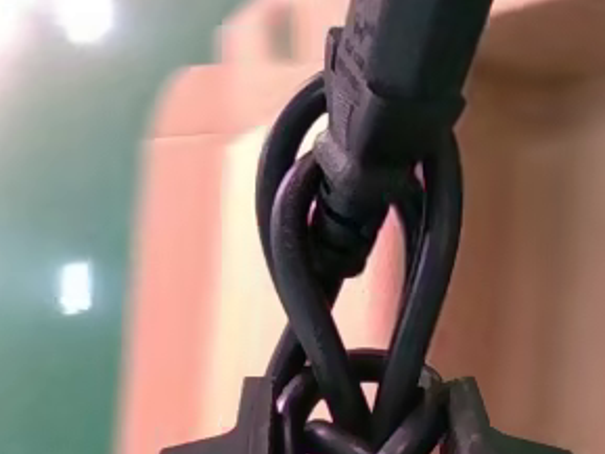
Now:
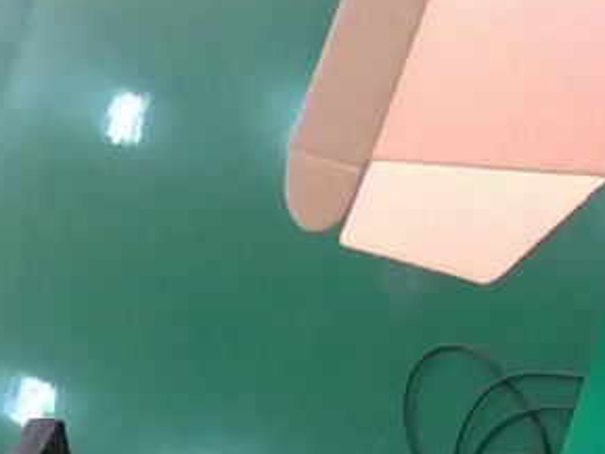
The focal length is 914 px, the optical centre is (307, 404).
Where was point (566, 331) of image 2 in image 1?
out of view
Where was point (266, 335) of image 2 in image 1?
out of view
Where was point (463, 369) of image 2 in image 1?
out of view
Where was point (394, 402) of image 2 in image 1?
out of view
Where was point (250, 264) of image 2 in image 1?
hidden
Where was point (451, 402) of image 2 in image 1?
out of view
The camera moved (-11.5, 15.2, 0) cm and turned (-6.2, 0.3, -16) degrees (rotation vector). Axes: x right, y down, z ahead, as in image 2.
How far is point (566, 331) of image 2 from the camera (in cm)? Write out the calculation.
Match in image 1: out of view, so can't triangulate
Depth ≈ 102.3 cm
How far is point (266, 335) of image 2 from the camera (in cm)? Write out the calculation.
Match in image 1: out of view, so can't triangulate
Depth ≈ 134.3 cm
